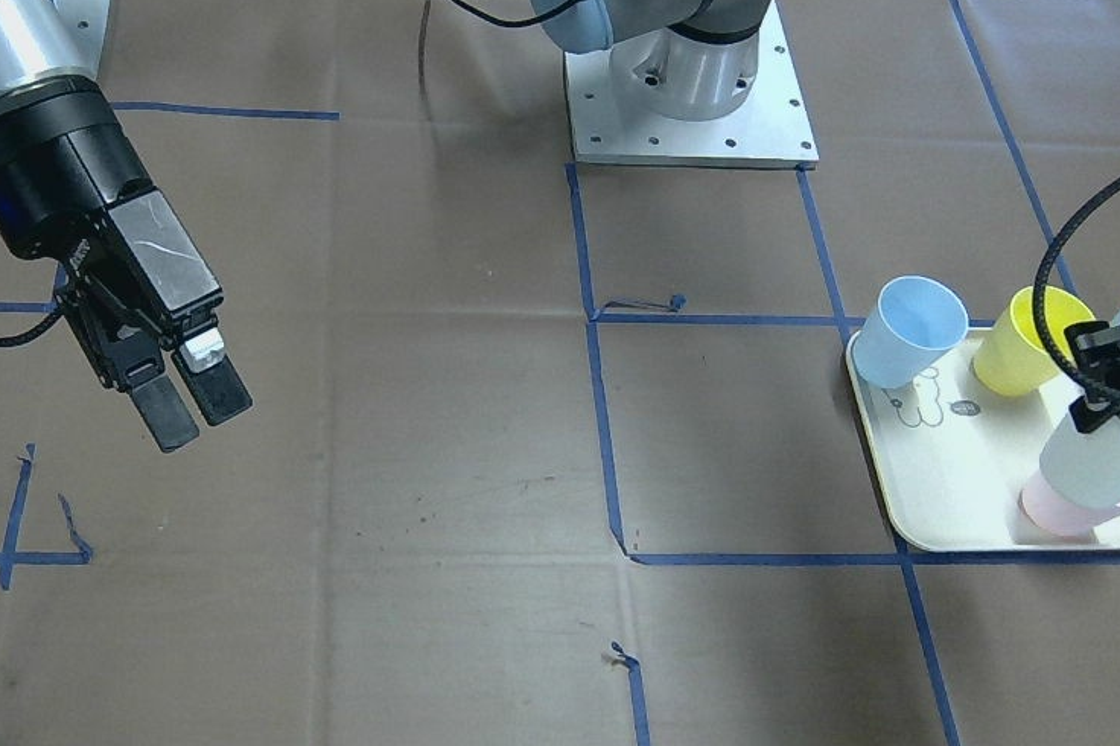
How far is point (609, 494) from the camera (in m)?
0.895
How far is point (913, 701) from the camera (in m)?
0.824
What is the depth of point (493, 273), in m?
1.004
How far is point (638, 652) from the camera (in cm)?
82.8
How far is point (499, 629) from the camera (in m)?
0.831
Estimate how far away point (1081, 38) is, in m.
1.215
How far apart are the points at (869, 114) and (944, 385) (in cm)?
34.4
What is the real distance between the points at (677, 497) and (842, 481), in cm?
14.3
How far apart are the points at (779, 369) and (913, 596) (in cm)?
22.7
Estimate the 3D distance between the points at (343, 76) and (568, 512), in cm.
53.4
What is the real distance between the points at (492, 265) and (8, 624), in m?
0.526
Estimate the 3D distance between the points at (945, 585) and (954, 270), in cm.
33.8
